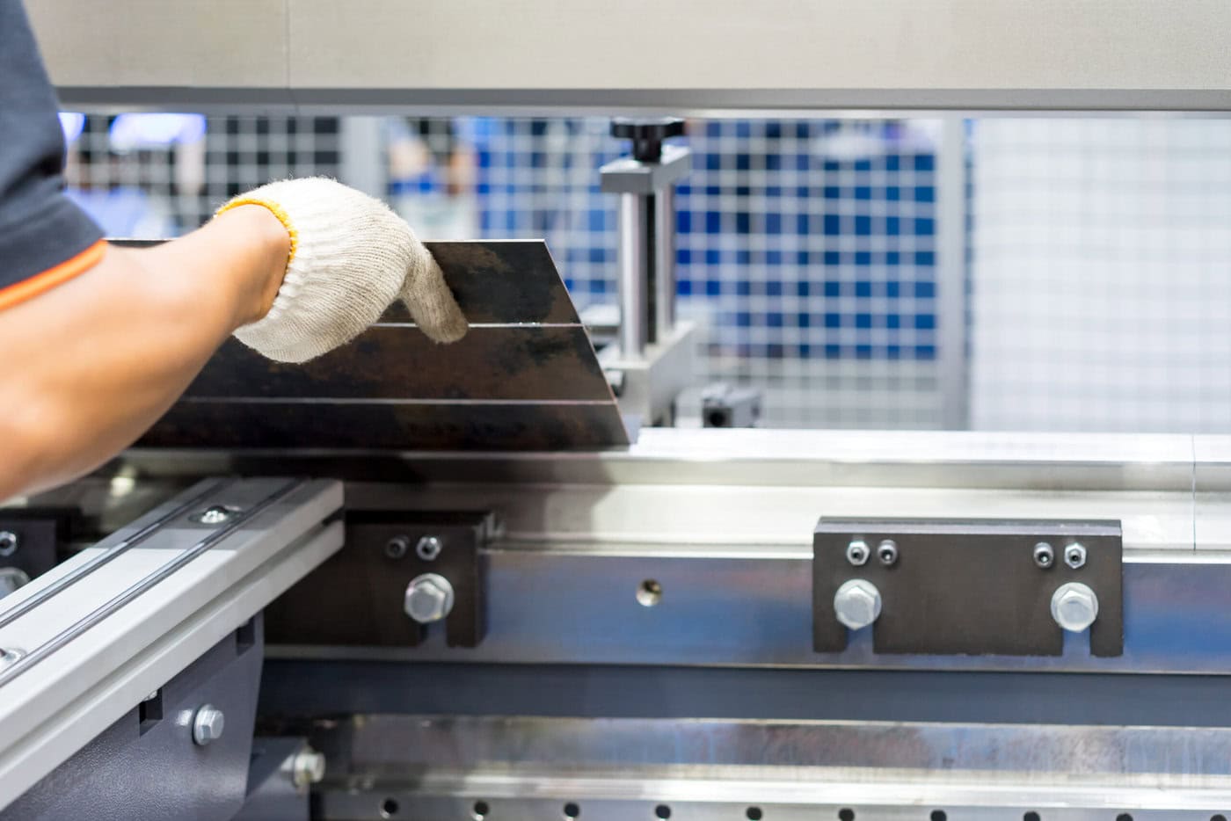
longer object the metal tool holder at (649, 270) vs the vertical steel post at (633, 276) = the metal tool holder
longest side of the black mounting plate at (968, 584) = 0.6 feet
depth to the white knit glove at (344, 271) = 3.6 feet
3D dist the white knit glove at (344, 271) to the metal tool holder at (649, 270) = 1.4 feet
